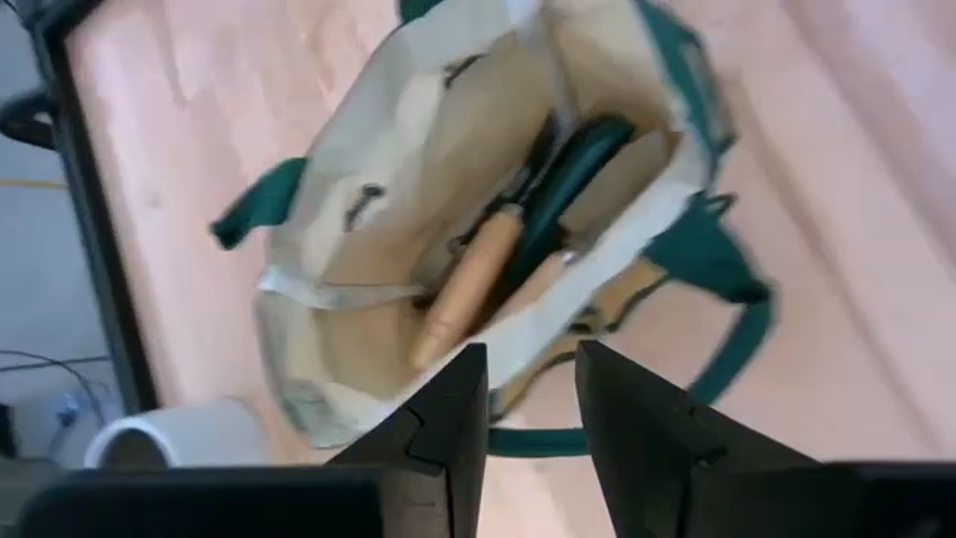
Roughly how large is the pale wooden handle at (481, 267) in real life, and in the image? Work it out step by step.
True span ≈ 9.5 cm
Edges: (419, 367), (518, 208)
Apparent span = √((518 − 419)² + (367 − 208)²) = 187 px
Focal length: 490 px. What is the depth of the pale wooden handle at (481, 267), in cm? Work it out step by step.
Depth = focal length × true span ÷ apparent span = 490 × 9.5 ÷ 187 = 24.9 cm
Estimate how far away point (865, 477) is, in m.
0.035
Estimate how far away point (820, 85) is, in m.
0.255
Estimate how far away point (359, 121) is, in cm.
19.5
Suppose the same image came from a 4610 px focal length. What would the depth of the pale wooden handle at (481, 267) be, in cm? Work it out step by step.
Depth = focal length × true span ÷ apparent span = 4610 × 9.5 ÷ 187 = 234.2 cm
